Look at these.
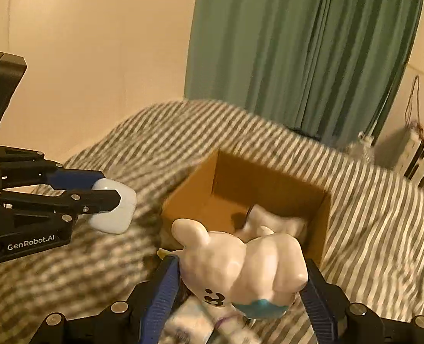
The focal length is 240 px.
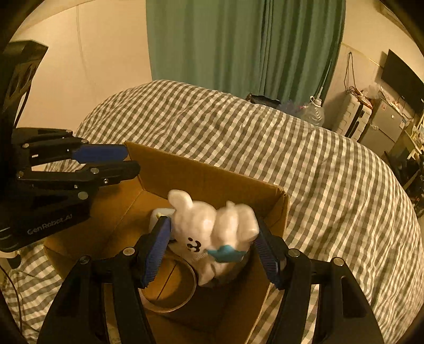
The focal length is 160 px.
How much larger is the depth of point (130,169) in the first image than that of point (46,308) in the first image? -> 25.7 centimeters.
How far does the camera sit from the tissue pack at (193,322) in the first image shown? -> 23.3 centimeters.
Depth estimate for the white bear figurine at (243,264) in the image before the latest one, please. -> 9.6 centimeters.
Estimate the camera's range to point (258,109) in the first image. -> 175.2 centimeters.
